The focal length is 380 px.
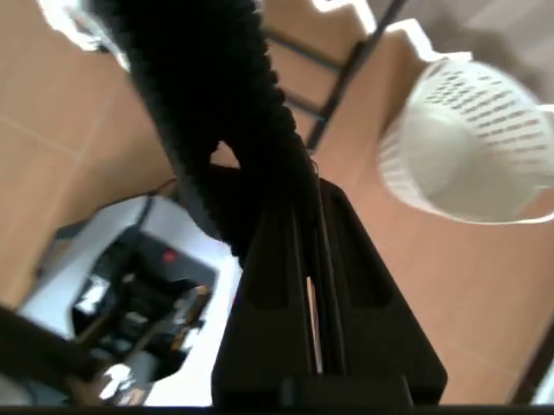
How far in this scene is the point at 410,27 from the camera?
1.19 metres

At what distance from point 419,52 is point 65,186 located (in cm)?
121.3

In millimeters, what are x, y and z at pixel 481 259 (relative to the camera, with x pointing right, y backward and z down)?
(668, -1213, 171)

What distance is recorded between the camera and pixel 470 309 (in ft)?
3.96

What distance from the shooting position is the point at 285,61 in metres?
1.16

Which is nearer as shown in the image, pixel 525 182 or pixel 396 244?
pixel 525 182

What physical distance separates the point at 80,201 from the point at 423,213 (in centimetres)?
109.0

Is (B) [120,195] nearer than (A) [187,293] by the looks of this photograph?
No

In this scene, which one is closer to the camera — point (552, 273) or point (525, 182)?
point (525, 182)

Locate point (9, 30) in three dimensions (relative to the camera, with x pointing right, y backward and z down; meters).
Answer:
(-0.840, -1.158, -0.557)

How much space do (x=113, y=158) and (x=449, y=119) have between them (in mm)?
1064

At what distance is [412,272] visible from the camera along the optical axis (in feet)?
3.94

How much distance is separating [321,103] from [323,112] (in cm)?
3.2

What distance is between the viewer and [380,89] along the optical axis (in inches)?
47.28

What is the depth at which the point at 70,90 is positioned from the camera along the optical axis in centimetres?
116.5

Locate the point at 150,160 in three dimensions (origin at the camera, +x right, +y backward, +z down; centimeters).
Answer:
(-39.8, -117.5, -14.8)

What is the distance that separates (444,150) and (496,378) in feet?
2.50

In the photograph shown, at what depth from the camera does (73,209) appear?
3.810 ft

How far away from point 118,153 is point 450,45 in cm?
107.9

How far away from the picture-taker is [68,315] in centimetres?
92.1

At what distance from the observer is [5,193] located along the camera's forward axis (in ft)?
3.78
